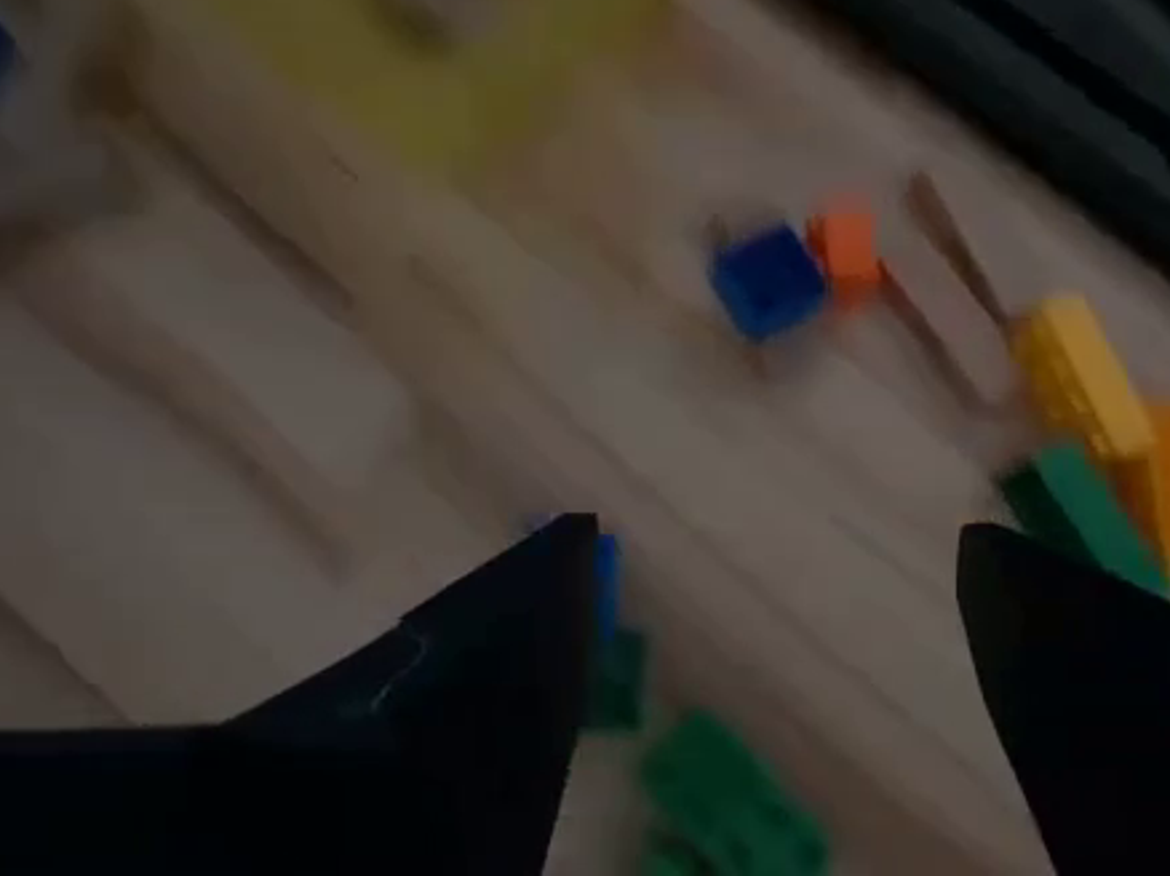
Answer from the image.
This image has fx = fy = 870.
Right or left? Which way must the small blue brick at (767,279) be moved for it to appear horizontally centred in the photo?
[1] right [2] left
2
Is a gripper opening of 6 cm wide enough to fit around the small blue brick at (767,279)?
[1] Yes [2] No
1
